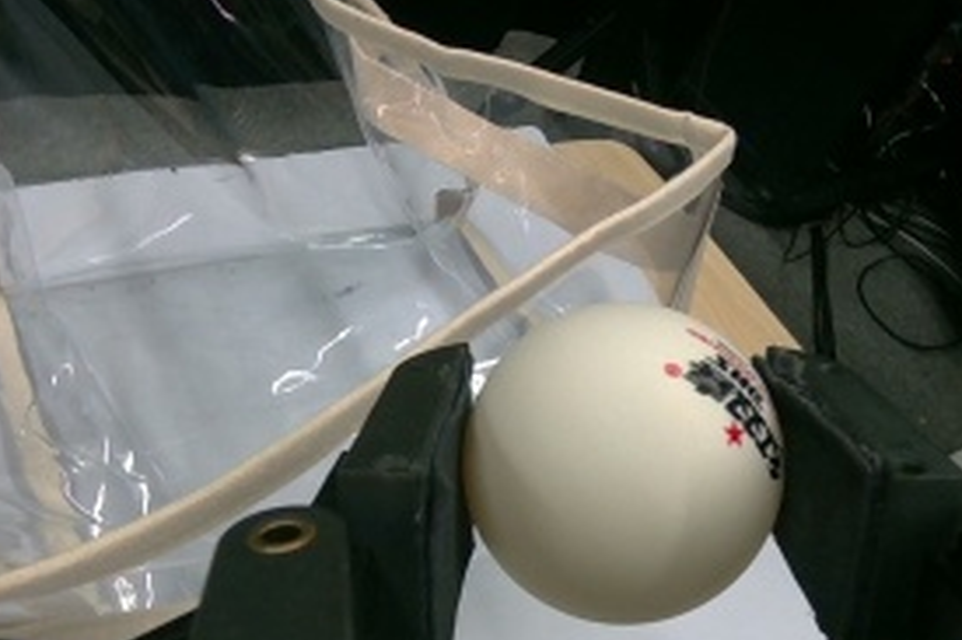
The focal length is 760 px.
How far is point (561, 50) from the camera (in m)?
1.455
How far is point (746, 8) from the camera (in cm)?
136.4
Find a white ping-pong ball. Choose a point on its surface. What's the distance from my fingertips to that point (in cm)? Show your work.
Where the fingertips would meet: pixel (615, 407), depth ≈ 11.2 cm
White ping-pong ball: pixel (620, 435), depth ≈ 8.0 cm
Forward = object depth - fingertip depth = 8.0 - 11.2 = -3.2 cm
Right of the fingertips ≈ -0.2 cm
Down from the fingertips ≈ 0.1 cm
Total distance = √(forward² + right² + down²) = √((-3.2)² + (-0.2)² + 0.1²) = 3.2 cm
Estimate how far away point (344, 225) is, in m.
0.432
